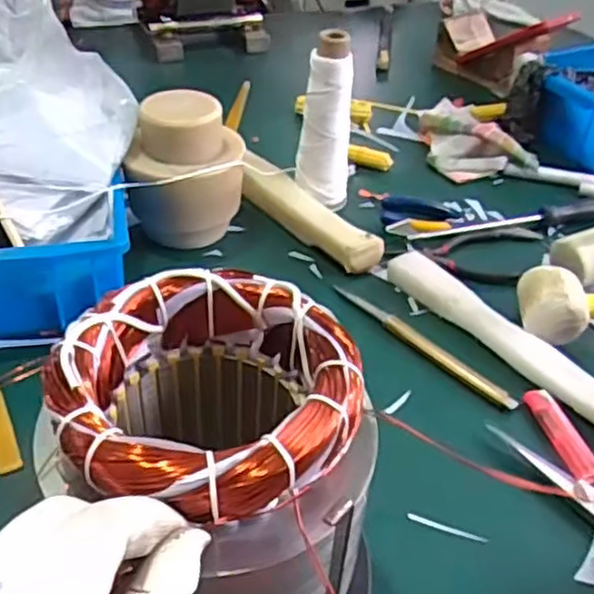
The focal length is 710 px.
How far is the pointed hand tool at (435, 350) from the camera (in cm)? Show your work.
Edges: (335, 286), (516, 409)
True span parallel to the image plane ≈ 17.4 cm
Apparent span = sqrt((516 - 335)^2 + (409 - 286)^2) = 219 px
Depth = focal length * true span / apparent span = 710 * 17.4 / 219 = 56.4 cm
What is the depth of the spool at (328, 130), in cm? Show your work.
Edges: (333, 29), (322, 204)
True span parallel to the image plane ≈ 17.0 cm
Apparent span = sqrt((333 - 322)^2 + (204 - 29)^2) = 175 px
Depth = focal length * true span / apparent span = 710 * 17.0 / 175 = 69.0 cm
